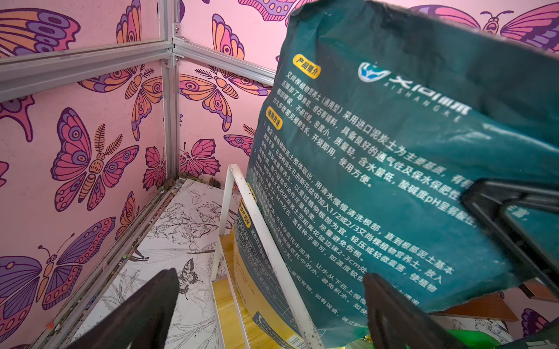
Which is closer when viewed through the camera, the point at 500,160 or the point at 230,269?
the point at 500,160

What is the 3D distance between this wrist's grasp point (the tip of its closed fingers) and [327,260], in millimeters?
64

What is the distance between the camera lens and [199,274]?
483 millimetres

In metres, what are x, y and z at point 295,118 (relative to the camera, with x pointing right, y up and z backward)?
(0.020, 0.039, -0.157)

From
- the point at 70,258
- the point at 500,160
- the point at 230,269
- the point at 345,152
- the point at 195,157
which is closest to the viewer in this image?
the point at 500,160

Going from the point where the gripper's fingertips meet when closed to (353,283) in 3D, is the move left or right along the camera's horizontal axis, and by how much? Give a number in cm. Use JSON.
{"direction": "right", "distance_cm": 5.7}

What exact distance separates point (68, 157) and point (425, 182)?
484 millimetres

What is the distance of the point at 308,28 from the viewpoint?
148 mm

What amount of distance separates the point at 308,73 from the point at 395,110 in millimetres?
69

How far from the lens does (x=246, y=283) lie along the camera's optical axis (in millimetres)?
239

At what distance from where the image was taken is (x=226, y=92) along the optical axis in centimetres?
53.0

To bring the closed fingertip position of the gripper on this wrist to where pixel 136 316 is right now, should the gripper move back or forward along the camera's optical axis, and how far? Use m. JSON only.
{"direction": "back", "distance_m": 0.029}

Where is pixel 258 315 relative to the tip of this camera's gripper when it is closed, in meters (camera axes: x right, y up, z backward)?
(-0.014, -0.112, -0.139)

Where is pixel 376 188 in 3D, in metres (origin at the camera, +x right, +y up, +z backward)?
(0.065, -0.010, -0.121)

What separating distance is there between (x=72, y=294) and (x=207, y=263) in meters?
0.282

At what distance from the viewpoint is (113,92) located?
0.388 meters

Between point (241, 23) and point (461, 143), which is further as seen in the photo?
point (241, 23)

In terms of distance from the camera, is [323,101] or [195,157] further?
[195,157]

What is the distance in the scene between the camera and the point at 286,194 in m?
0.164

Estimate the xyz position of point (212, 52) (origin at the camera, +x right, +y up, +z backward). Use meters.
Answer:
(-0.136, 0.262, -0.462)

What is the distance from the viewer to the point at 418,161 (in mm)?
107

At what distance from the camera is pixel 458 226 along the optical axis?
0.105 metres

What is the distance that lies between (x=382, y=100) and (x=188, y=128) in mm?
587

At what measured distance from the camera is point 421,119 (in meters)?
0.106

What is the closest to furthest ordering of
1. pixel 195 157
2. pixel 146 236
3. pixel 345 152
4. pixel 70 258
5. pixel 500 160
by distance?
pixel 500 160 → pixel 345 152 → pixel 70 258 → pixel 146 236 → pixel 195 157

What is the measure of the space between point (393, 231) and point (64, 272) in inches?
22.67

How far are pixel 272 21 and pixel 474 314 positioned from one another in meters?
0.959
